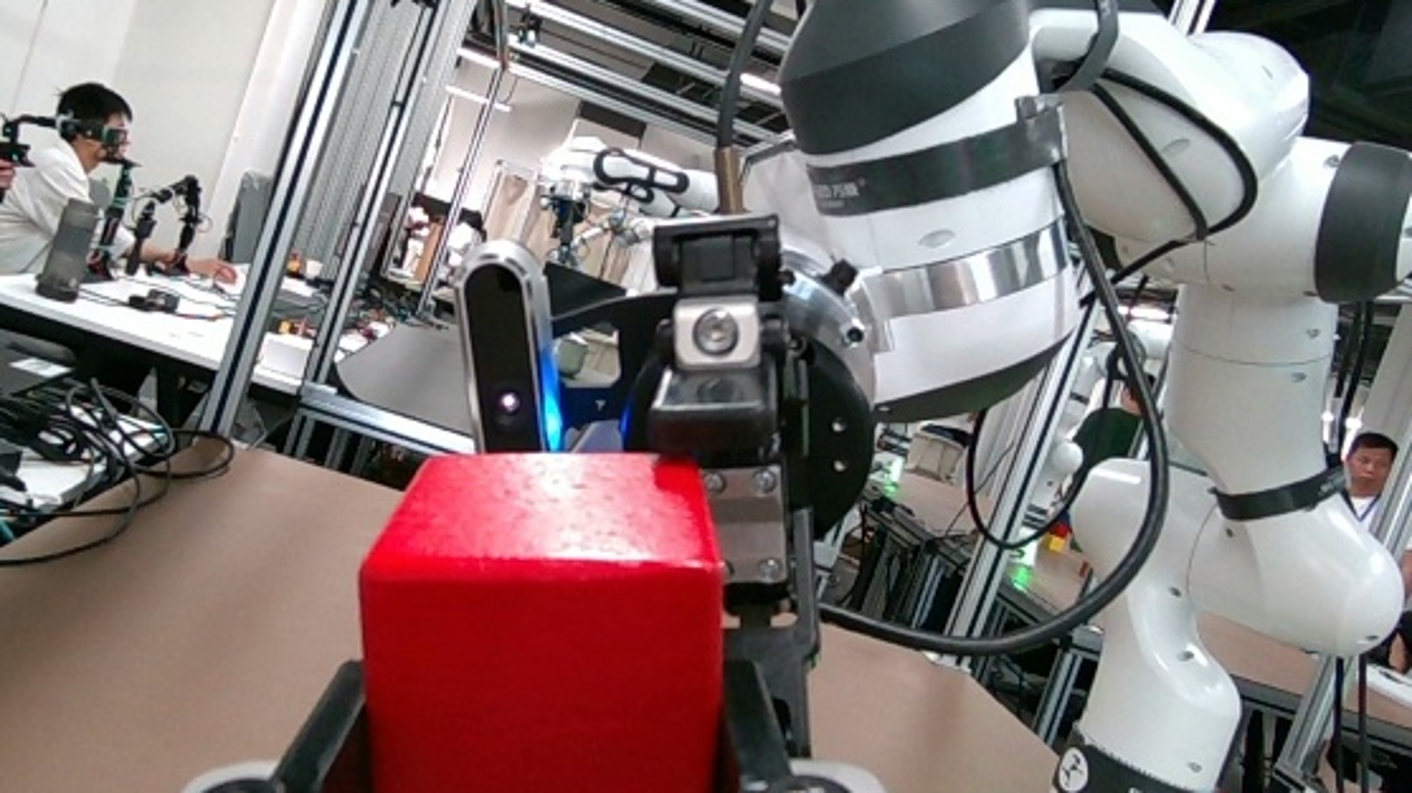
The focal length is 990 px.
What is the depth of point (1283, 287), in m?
0.57
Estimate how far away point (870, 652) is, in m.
1.46
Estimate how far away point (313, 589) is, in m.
1.02
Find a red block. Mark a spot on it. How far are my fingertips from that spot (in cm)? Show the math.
Where the fingertips would meet: at (547, 711), depth ≈ 16.4 cm
Red block: at (536, 589), depth ≈ 13.5 cm
Forward = object depth - fingertip depth = 13.5 - 16.4 = -2.9 cm
Right of the fingertips ≈ 0.0 cm
Down from the fingertips ≈ -2.8 cm
Distance = sqrt(forward^2 + right^2 + down^2) = sqrt((-2.9)^2 + 0.0^2 + (-2.8)^2) = 4.0 cm
